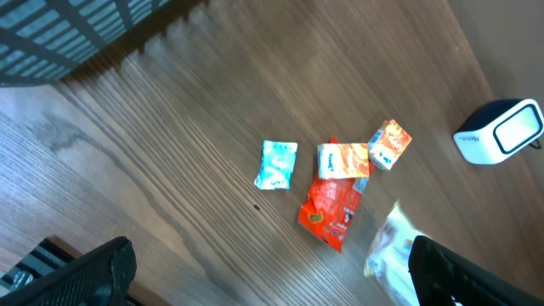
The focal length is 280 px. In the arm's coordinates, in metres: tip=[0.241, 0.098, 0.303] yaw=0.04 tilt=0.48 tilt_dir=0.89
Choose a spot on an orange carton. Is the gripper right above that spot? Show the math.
Orange carton: at (388, 144)
Where the gripper would land: (200, 154)
Error right in the image ≈ 0.307 m
Error up in the image ≈ 0.013 m
Image right, in the arm's axes = (cos(yaw), sin(yaw)) = (cos(0.04), sin(0.04)) = (0.999, 0.040)
Image up, in the arm's axes = (-sin(yaw), cos(yaw)) = (-0.040, 0.999)
Move = error right * image right + error up * image up = 0.307 * (0.999, 0.040) + 0.013 * (-0.040, 0.999) = (0.306, 0.025) m
Target = tip + move = (0.241, 0.098) + (0.306, 0.025) = (0.547, 0.123) m
Length of the move = sqrt(0.306^2 + 0.025^2) = 0.307 m
Lined up (within 0.02 m)? 0.307 >= 0.02, so no
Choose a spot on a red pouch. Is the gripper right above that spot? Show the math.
Red pouch: at (327, 211)
Where the gripper would land: (200, 154)
Error right in the image ≈ 0.189 m
Error up in the image ≈ -0.091 m
Image right, in the arm's axes = (cos(yaw), sin(yaw)) = (cos(0.04), sin(0.04)) = (0.999, 0.040)
Image up, in the arm's axes = (-sin(yaw), cos(yaw)) = (-0.040, 0.999)
Move = error right * image right + error up * image up = 0.189 * (0.999, 0.040) + (-0.091) * (-0.040, 0.999) = (0.192, -0.083) m
Target = tip + move = (0.241, 0.098) + (0.192, -0.083) = (0.433, 0.015) m
Length of the move = sqrt(0.192^2 + (-0.083)^2) = 0.209 m
Lined up (within 0.02 m)? 0.209 >= 0.02, so no
